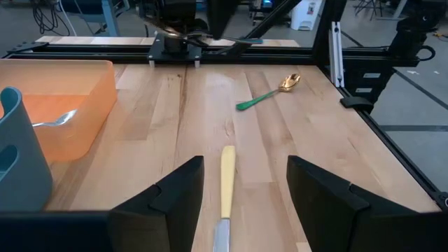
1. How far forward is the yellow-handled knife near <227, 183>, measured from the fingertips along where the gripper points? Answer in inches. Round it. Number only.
6
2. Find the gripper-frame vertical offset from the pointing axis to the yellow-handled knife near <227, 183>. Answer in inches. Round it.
4 down
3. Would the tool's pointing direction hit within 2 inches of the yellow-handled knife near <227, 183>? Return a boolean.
False
